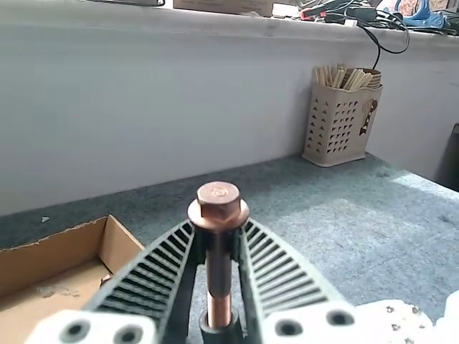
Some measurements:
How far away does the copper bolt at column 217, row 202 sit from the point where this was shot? 11.5 centimeters
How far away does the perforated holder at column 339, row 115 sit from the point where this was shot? 62.4 centimeters
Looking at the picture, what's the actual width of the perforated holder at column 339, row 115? 13.8 centimeters
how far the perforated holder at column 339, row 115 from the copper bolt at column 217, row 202 56.5 centimeters
